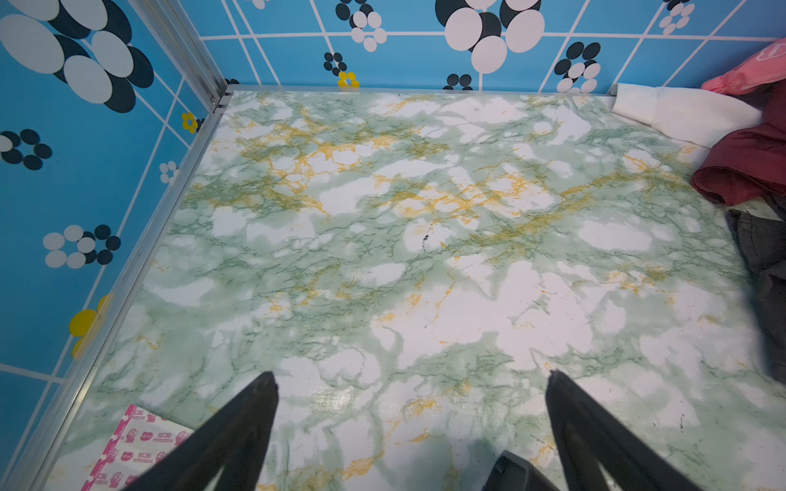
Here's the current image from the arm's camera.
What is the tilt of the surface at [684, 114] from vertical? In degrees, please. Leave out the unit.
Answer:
71
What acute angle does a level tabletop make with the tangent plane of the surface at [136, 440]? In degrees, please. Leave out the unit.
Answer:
9
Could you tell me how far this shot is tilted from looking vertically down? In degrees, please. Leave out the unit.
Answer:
26
